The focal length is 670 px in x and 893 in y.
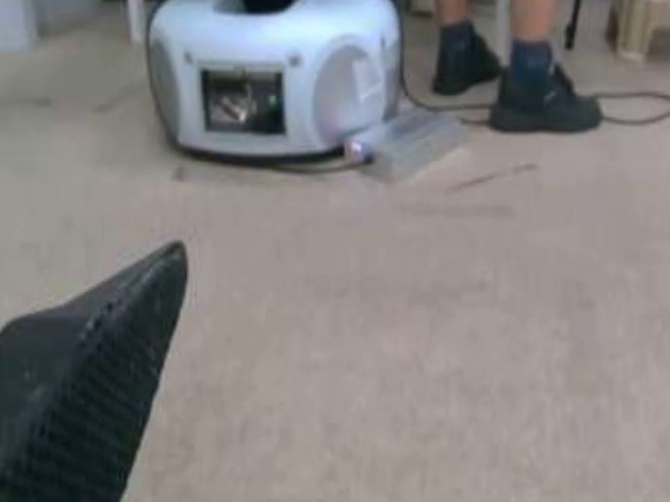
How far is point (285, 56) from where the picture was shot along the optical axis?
1176 millimetres

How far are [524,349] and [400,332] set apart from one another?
16.5 centimetres

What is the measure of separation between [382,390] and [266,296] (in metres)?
0.226

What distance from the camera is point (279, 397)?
803 mm

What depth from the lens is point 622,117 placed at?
1490mm

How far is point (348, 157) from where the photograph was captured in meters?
1.265

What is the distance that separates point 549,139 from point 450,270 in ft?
1.691

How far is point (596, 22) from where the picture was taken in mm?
2123

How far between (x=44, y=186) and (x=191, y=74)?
0.298 metres

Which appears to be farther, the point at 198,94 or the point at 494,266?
the point at 198,94

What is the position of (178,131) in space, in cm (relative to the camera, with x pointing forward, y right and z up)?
(127.3, -28.6, 16.6)

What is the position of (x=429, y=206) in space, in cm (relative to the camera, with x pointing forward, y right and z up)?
(116.2, 16.6, 5.9)

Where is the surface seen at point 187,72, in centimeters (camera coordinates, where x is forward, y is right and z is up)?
(120.6, -25.5, 23.5)

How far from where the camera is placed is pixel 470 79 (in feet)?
5.231

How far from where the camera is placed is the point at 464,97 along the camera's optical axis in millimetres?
1572

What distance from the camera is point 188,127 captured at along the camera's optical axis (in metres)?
1.246

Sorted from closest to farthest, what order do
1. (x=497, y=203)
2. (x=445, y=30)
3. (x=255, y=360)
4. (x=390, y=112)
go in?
(x=255, y=360), (x=497, y=203), (x=390, y=112), (x=445, y=30)

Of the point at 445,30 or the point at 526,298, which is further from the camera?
the point at 445,30

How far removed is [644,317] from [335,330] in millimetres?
438

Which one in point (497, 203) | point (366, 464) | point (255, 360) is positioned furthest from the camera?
point (497, 203)

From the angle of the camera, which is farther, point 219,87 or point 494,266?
point 219,87

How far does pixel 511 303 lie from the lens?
0.936 meters

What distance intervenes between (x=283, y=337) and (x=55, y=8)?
4.666ft
